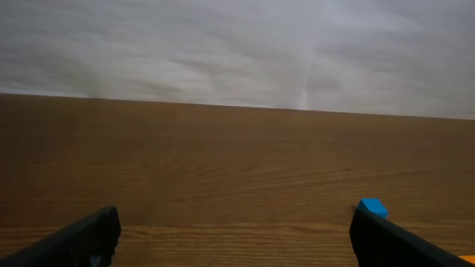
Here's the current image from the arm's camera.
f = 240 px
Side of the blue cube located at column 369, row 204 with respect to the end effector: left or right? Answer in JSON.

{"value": "right"}

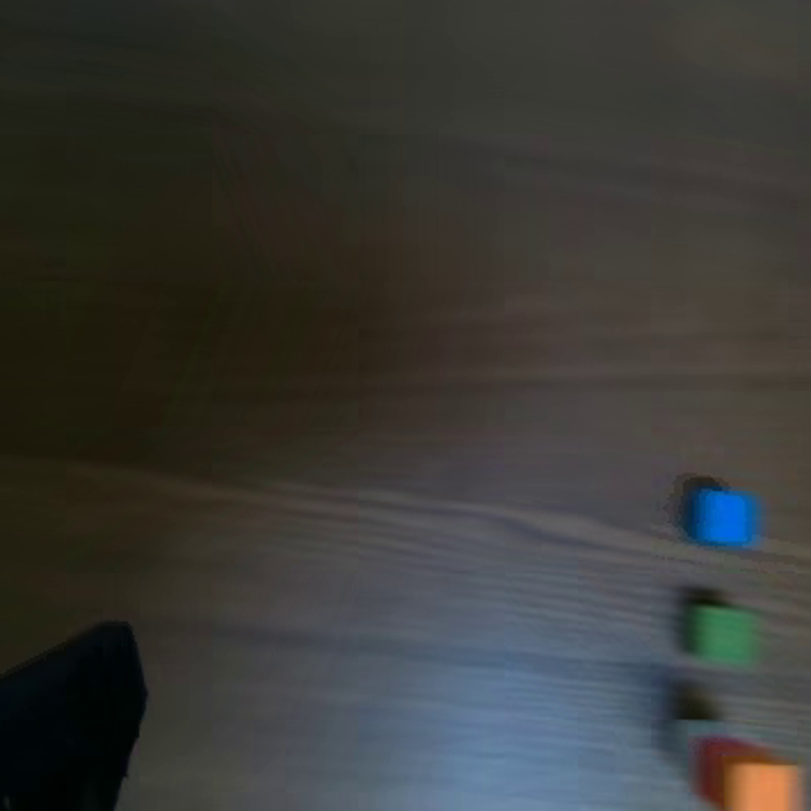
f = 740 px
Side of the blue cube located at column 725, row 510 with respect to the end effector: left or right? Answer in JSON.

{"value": "right"}

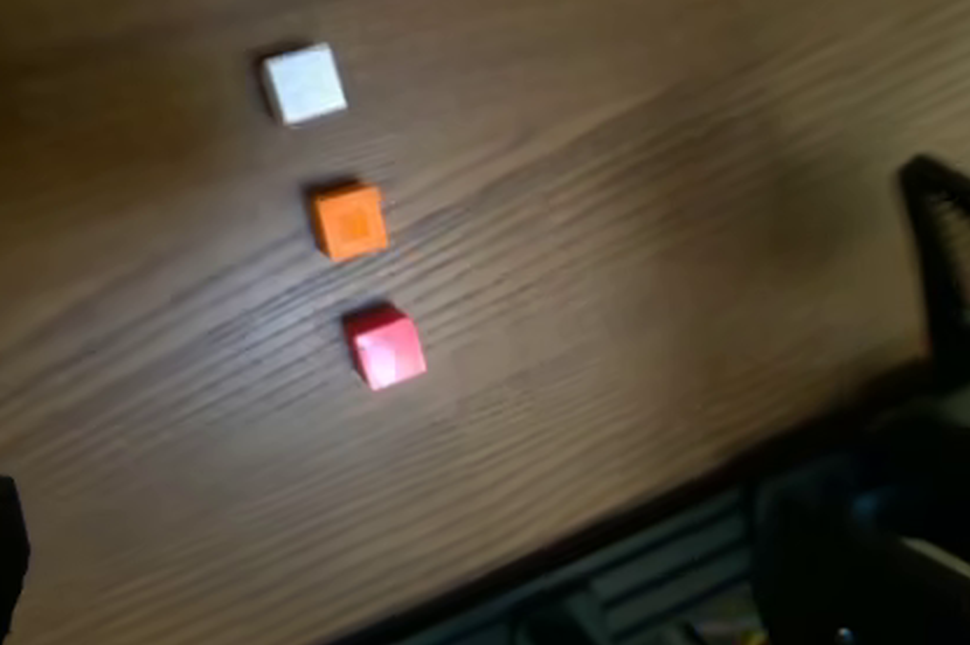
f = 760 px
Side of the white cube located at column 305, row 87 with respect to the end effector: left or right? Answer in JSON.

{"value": "left"}

